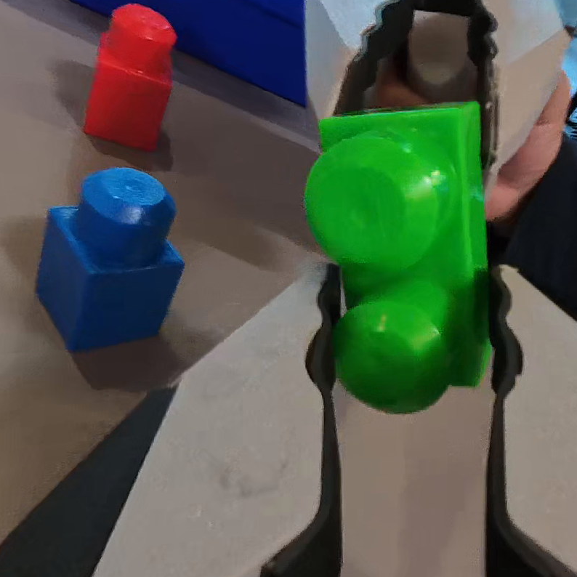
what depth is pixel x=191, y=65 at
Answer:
40.6cm
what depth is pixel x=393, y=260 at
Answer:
11.3cm
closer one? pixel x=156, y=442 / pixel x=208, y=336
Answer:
Pixel x=156, y=442
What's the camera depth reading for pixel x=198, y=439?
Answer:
8.8cm
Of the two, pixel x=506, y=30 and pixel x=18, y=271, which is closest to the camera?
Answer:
Pixel x=506, y=30
